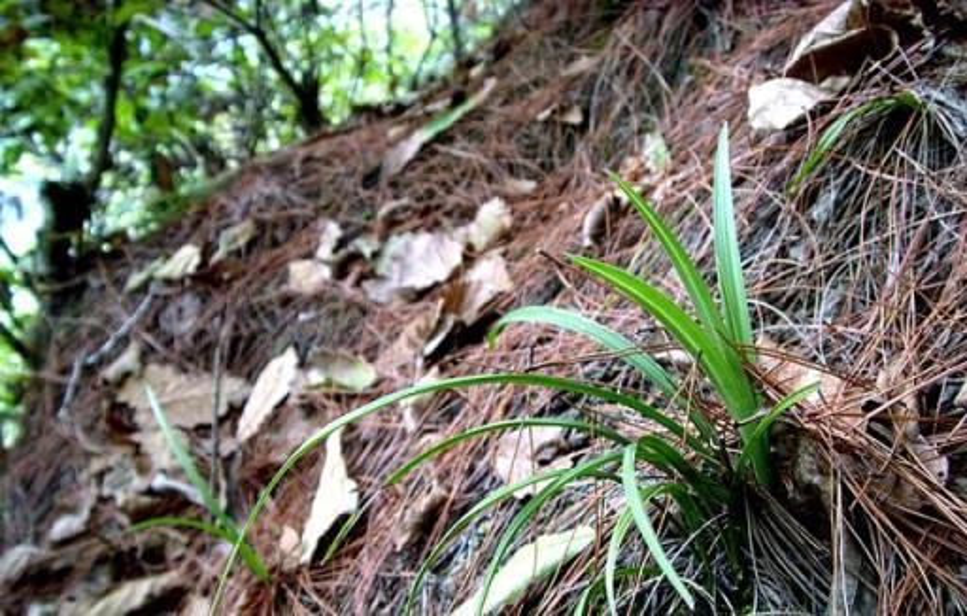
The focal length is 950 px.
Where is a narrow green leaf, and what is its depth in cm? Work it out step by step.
Pixel: (427, 390)
Endpoints: (246, 518), (654, 409)
Span in pixels = √((654 − 246)² + (518 − 409)²) = 422 px
True span ≈ 16.0 cm
Depth = focal length × true span / span in pixels = 950 × 16.0 / 422 = 36.0 cm
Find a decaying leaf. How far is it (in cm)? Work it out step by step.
Pixel: (329, 497)
Endpoints: (306, 564), (340, 431)
Span in pixels = √((340 − 306)² + (564 − 431)²) = 137 px
True span ≈ 7.2 cm
Depth = focal length × true span / span in pixels = 950 × 7.2 / 137 = 49.9 cm
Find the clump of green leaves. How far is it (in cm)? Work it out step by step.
Pixel: (206, 497)
Endpoints: (146, 386), (259, 579)
Span in pixels = √((259 − 146)² + (579 − 386)²) = 224 px
True span ≈ 11.6 cm
Depth = focal length × true span / span in pixels = 950 × 11.6 / 224 = 49.2 cm
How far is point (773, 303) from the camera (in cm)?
43.9
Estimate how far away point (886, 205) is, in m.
0.437
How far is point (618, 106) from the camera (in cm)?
64.5
